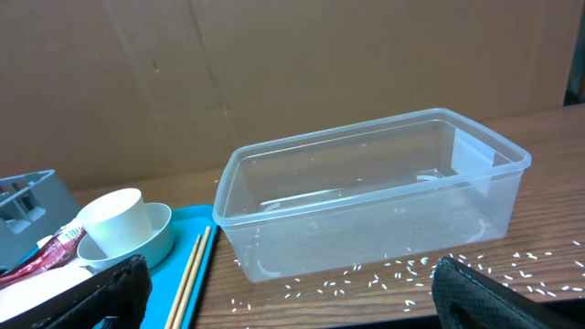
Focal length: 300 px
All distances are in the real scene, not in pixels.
Work out how far pixel (318,170) is from pixel (425,102). around 0.292 m
In the actual world, pixel (281,274) is how far from pixel (140,211)? around 0.201 m
which is nearer, pixel (281,274) or pixel (318,170) pixel (281,274)
Determine the distance from pixel (87,29) to pixel (320,81). around 0.439 m
From the viewpoint of this shot, is pixel (320,81) under 0.3 m away? no
distance camera pixel (425,102) around 0.589 m
Pixel (38,242) or pixel (140,211), farther from camera? pixel (38,242)
